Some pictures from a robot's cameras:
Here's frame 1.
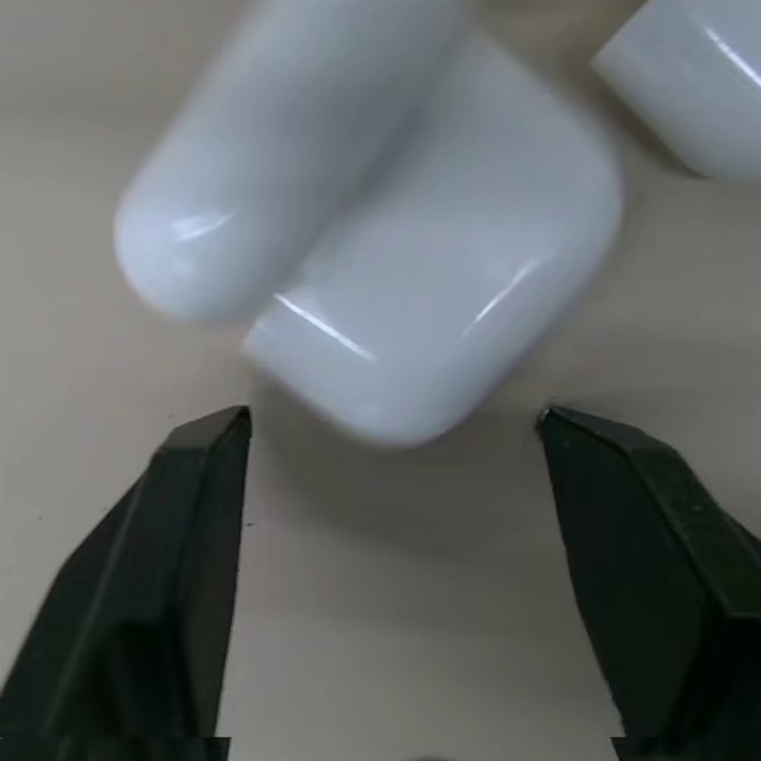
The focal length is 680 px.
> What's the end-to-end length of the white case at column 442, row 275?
About 46 millimeters.
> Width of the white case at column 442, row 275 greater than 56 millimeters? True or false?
False.
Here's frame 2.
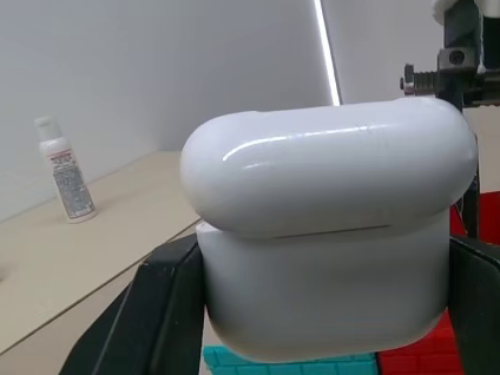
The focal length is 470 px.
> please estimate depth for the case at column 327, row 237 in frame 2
About 84 millimeters.
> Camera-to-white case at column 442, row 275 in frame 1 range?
About 76 millimeters.
